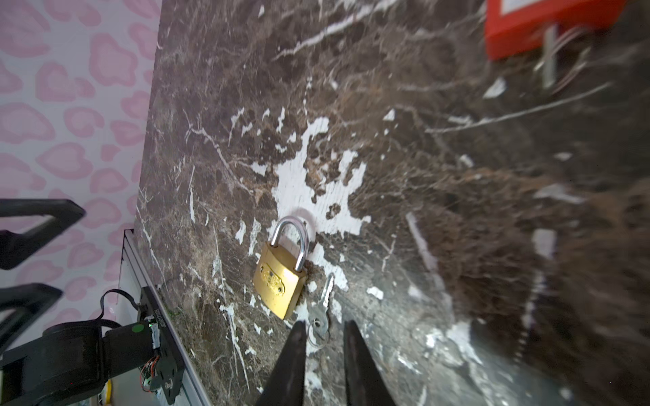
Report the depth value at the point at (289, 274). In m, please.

0.172 m

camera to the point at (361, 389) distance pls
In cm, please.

6.0 cm

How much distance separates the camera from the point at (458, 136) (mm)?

118 mm

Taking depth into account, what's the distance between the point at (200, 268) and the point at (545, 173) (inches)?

13.6 in

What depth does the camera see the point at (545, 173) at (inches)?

3.8 in

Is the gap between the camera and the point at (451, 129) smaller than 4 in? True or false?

false

